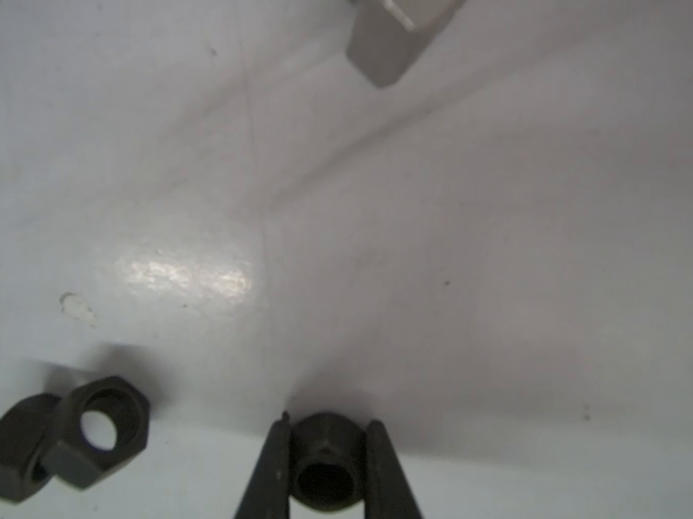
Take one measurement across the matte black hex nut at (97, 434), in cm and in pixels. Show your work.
Actual span ≈ 2.1 cm
Edge pixels: (66, 395), (122, 466)
Apparent span = √((122 − 66)² + (466 − 395)²) = 90 px
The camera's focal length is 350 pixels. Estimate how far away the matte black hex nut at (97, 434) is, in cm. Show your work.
Depth = focal length × actual span ÷ apparent span = 350 × 2.1 ÷ 90 = 8.2 cm
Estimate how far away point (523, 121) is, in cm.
6.9
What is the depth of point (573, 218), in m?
0.075
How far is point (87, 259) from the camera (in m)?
0.085
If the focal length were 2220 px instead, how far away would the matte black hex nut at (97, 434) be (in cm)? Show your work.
Depth = focal length × actual span ÷ apparent span = 2220 × 2.1 ÷ 90 = 51.8 cm
